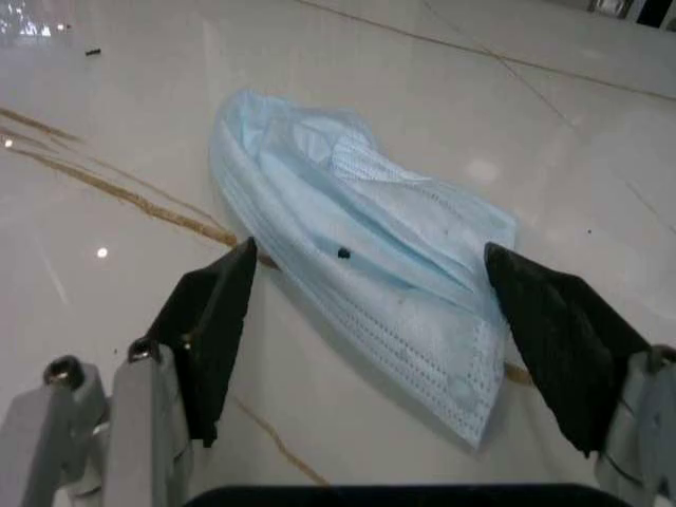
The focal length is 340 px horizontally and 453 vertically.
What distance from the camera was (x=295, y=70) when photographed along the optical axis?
0.846 feet

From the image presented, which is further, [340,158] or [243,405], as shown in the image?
[340,158]

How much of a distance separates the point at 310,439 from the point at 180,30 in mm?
306

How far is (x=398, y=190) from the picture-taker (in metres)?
0.16

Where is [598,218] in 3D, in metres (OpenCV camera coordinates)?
(0.128, -0.014, 0.166)

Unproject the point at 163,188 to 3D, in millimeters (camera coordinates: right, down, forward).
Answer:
(-79, -23, 156)

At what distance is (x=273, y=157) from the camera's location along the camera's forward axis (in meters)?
0.16

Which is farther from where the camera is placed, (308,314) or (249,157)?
(249,157)

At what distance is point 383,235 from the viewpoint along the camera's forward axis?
145mm

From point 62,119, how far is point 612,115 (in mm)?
358

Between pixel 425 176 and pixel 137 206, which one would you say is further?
pixel 425 176

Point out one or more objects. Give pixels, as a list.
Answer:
- pale blue face mask [370, 285]

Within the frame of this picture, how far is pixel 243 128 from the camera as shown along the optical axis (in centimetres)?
17.7

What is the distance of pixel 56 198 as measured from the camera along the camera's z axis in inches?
5.78

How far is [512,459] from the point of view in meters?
0.10

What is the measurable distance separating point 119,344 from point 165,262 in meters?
0.03

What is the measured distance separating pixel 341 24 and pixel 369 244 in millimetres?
267

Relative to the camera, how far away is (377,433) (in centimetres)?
9.9
